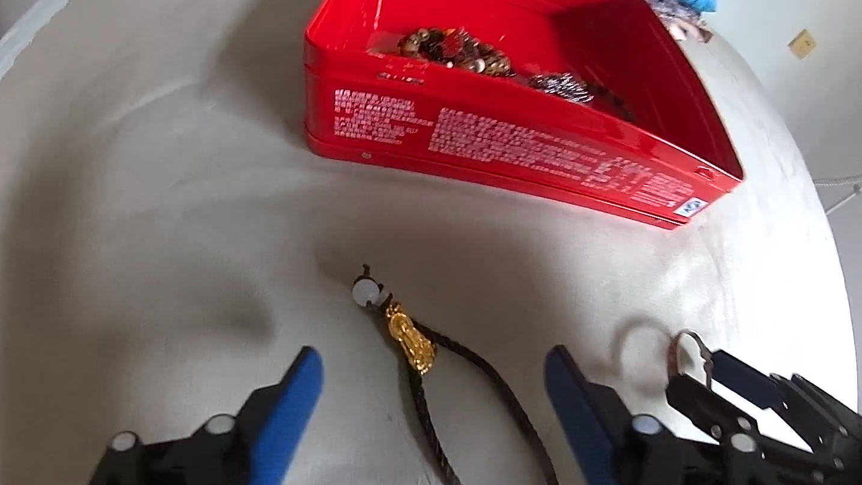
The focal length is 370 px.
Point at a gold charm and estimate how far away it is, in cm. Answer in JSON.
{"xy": [420, 349], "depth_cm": 14.3}
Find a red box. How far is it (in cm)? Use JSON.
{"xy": [377, 106], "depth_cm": 14.0}
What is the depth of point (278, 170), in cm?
16.4
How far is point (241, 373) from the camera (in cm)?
12.8
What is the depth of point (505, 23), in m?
0.261
